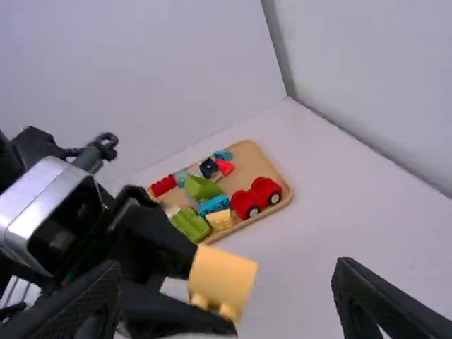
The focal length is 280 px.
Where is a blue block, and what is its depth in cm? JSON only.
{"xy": [213, 205], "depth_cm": 53.1}
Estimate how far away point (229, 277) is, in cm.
14.1
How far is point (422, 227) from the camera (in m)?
0.382
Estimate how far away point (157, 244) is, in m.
0.171
